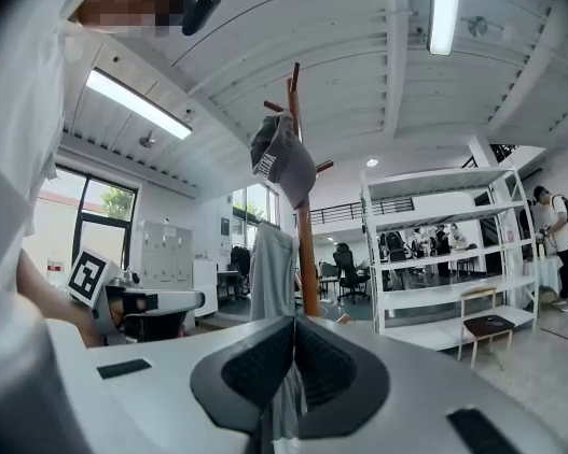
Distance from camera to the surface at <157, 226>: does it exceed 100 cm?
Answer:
yes
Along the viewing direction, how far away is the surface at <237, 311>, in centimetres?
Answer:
Around 306.7 cm.
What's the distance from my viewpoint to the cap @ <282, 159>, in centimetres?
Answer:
Roughly 35.3 cm.
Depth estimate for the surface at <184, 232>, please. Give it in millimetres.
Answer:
Its depth is about 2801 mm.
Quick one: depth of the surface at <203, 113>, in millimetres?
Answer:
Somewhere near 1540 mm.
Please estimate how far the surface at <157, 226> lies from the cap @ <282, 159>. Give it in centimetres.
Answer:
Estimated: 285.1 cm.
